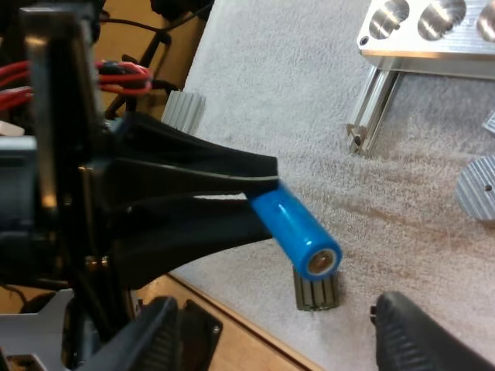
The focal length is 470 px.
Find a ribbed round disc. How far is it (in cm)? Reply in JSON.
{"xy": [475, 188], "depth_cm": 35.5}
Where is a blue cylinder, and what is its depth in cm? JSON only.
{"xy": [315, 254], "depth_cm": 17.2}
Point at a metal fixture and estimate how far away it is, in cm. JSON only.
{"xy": [379, 89], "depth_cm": 45.3}
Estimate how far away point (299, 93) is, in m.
0.57
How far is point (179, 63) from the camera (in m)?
2.42
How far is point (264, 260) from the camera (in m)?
0.53
